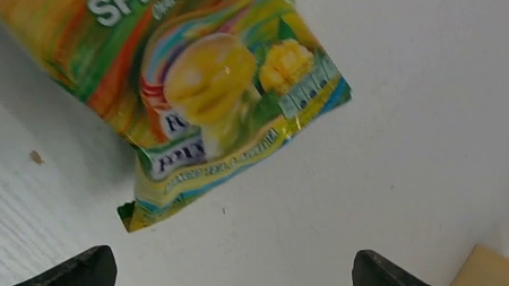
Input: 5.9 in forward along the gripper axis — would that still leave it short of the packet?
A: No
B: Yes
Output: A
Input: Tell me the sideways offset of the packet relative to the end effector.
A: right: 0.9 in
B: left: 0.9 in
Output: B
